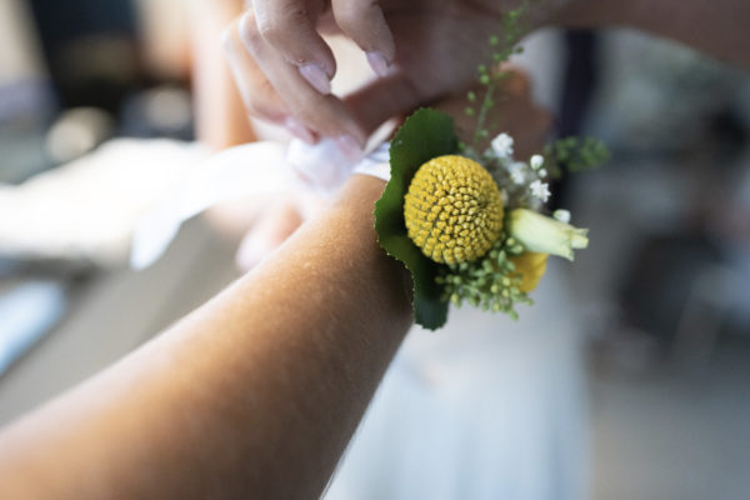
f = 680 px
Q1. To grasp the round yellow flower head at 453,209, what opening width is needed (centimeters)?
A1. Approximately 2.8 centimeters

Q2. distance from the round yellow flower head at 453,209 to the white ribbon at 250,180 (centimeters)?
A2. Approximately 8.9 centimeters

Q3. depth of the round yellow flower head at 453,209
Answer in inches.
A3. Approximately 6.9 inches

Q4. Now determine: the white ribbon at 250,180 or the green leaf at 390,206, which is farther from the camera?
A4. The white ribbon

